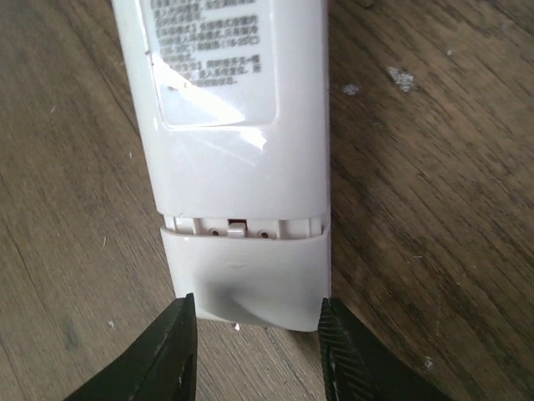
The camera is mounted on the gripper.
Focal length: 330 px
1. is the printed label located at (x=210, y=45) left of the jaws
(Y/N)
Y
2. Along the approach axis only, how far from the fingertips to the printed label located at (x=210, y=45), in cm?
1.5 centimetres
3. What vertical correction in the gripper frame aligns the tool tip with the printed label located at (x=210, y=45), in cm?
up: 7.2 centimetres
